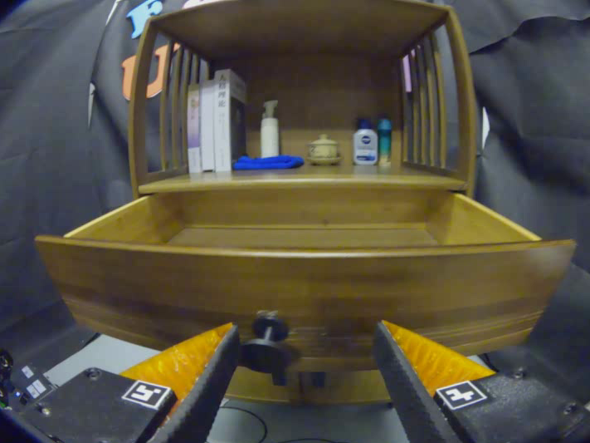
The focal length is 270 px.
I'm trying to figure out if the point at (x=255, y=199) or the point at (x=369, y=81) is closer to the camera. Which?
The point at (x=255, y=199)
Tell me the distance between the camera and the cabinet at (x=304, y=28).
428mm
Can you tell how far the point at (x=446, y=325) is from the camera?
154mm
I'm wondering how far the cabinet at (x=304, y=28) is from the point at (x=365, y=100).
283mm
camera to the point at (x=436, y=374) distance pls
78mm
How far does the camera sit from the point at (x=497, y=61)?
548mm
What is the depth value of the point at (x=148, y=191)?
386mm
